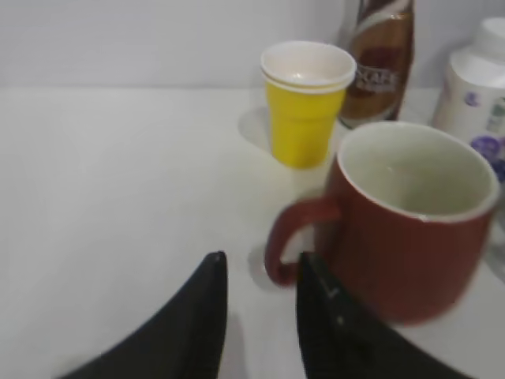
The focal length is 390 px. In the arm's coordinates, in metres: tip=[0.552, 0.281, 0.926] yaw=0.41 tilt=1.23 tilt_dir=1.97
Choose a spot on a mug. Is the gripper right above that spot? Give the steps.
Mug: pixel (406, 222)
Where the gripper would land: below the picture
Gap right in the picture: about 0.069 m
Gap up in the picture: about 0.055 m
Picture right, in the arm's axes = (cos(yaw), sin(yaw)) = (cos(0.41), sin(0.41)) = (0.917, 0.399)
Picture up, in the arm's axes = (-sin(yaw), cos(yaw)) = (-0.399, 0.917)
Move = gap right * picture right + gap up * picture up = 0.069 * (0.917, 0.399) + 0.055 * (-0.399, 0.917) = (0.041, 0.078) m
New position = tip + move = (0.552, 0.281) + (0.041, 0.078) = (0.593, 0.359) m
Distance to move = sqrt(0.041^2 + 0.078^2) = 0.088 m
Lined up (within 0.02 m)? 0.088 >= 0.02, so no
